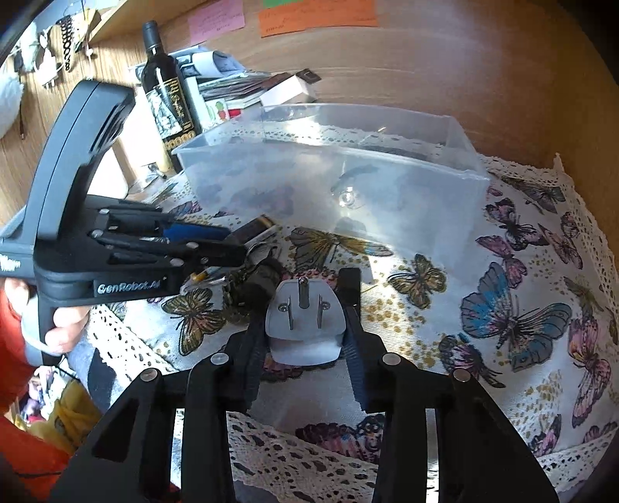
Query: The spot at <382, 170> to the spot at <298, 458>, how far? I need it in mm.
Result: About 159 millimeters.
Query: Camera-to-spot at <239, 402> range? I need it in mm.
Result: About 61 millimeters.
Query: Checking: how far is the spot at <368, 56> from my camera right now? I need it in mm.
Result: About 273 millimeters.
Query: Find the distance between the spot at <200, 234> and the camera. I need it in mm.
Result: About 168 millimeters.
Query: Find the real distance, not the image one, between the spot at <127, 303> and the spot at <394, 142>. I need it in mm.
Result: About 373 millimeters.
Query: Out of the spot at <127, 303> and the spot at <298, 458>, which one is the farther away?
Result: The spot at <127, 303>.
